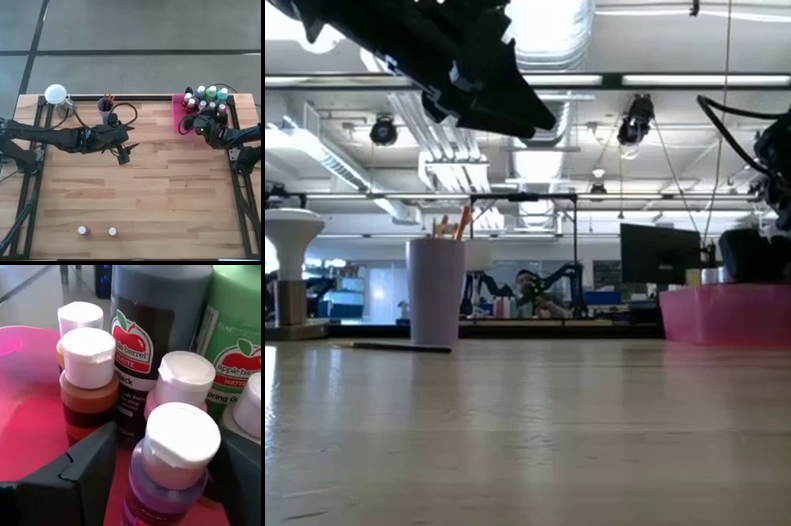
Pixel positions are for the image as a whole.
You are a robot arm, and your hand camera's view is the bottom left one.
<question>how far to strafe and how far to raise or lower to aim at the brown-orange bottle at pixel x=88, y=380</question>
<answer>left by 3.8cm; up by 1.9cm</answer>
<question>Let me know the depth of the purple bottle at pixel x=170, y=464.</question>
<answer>7.6cm</answer>
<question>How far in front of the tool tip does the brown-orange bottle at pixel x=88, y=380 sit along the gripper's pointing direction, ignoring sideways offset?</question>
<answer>1.9cm</answer>
